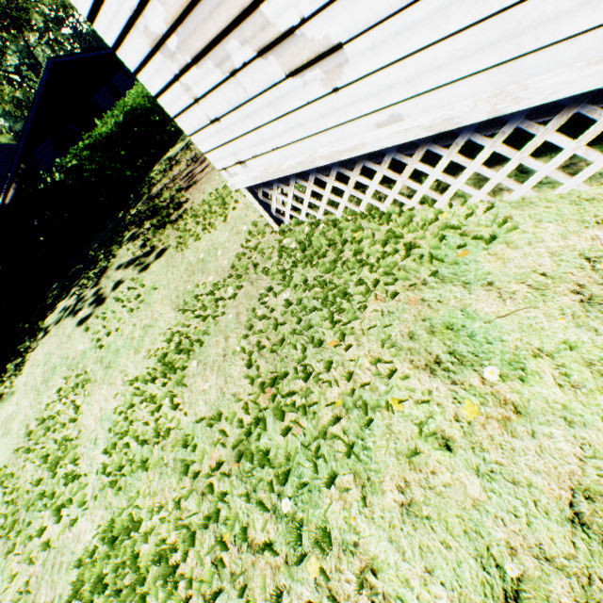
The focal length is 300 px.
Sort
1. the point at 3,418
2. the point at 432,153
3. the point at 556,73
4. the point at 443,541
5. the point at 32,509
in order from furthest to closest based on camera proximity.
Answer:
the point at 3,418
the point at 32,509
the point at 432,153
the point at 556,73
the point at 443,541

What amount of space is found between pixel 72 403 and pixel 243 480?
408cm

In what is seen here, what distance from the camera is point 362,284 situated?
111 inches

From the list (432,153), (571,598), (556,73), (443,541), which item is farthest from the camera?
(432,153)

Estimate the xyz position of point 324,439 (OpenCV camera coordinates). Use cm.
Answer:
(15, 93, 202)

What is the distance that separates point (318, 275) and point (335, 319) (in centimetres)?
66

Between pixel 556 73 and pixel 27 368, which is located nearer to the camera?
pixel 556 73

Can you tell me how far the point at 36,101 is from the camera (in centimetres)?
1620

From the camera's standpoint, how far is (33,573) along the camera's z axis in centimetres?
324

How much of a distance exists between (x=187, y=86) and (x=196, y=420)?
3.17 metres

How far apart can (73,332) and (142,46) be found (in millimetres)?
6039

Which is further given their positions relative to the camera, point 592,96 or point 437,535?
point 592,96

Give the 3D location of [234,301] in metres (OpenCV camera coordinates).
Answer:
(-0.88, 0.01, 3.93)

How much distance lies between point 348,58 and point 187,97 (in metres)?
1.77

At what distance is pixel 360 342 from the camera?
2.47 m

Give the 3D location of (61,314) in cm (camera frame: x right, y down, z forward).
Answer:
(-634, 34, 798)

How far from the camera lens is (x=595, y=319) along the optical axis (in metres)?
1.73

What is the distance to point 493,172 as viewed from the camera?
7.91ft

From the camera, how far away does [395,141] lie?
2.32 m

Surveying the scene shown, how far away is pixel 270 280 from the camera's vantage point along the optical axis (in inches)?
148

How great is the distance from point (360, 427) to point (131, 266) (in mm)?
6984

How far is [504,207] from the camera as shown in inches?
98.7

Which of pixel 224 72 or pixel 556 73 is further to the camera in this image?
pixel 224 72
